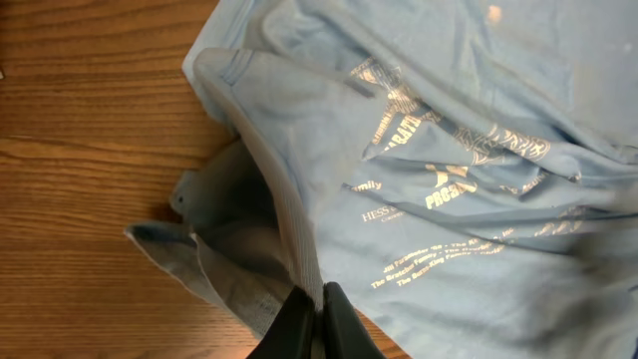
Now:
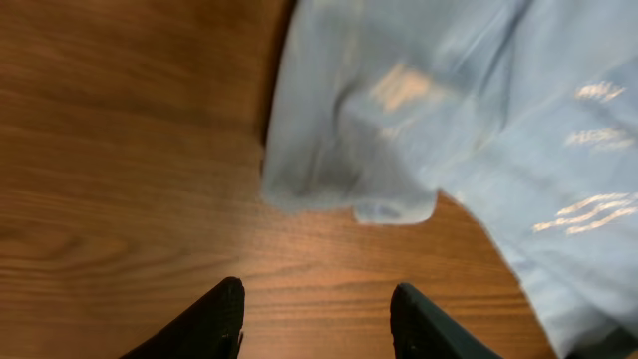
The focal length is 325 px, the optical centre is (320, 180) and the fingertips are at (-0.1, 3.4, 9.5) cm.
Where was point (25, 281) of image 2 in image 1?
out of view
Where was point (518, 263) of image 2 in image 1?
[378, 319]
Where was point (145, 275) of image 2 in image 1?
out of view
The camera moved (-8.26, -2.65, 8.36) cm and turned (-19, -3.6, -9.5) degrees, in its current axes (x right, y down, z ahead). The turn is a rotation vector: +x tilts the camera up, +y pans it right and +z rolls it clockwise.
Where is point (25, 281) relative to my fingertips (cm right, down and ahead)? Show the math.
Same point in image 1: out of view, so can't triangulate
Depth by eye ≈ 20.3 cm
Right of the camera ≈ -18.7 cm
Down from the camera ≈ 6.4 cm
Offset = (right, down, depth) - fingertips = (-18.7, 6.4, 20.3) - (-0.1, 3.4, 9.5) = (-18.6, 3.0, 10.8) cm
Between the fingers? no
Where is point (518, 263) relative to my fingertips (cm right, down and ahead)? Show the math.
Same point in image 1: (378, 319)
Lens distortion: small
With the camera's turn undone = (378, 319) rotated by (19, 3.6, 9.5) degrees = (380, 213)
Parallax in x = 380 - 518 = -138 px
Pixels from centre = 380 - 320 = 60 px
Depth = (focal length × move right - pixels from centre × move ahead) / parallax = (325 × (-8.26) - 60 × 8.36) / (-138) = (-2684.5 - 501.6) / (-138) = -3186.1 / (-138) = 23.1 cm
Right of the camera ≈ 14.3 cm
Down from the camera ≈ 6.0 cm
Offset = (right, down, depth) - fingertips = (14.3, 6.0, 23.1) - (-0.1, 3.4, 9.5) = (14.4, 2.6, 13.6) cm
Between the fingers? no
